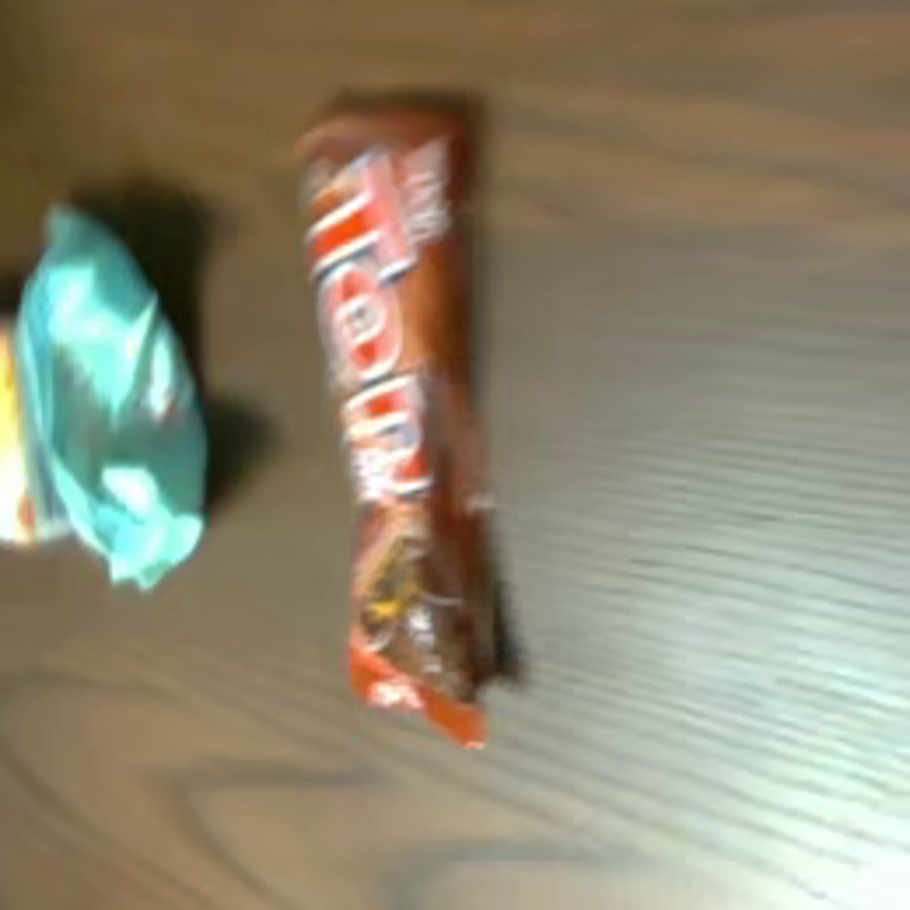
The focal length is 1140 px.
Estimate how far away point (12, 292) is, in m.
0.415
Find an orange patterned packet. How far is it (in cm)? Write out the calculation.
Position in the image: (386, 155)
Edge pixels: (384, 104), (416, 709)
Apparent span = √((416 - 384)² + (709 - 104)²) = 606 px
Physical span ≈ 17.2 cm
Distance = focal length × physical span / apparent span = 1140 × 17.2 / 606 = 32.4 cm
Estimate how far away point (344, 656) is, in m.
0.366
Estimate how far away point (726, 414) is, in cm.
28.6
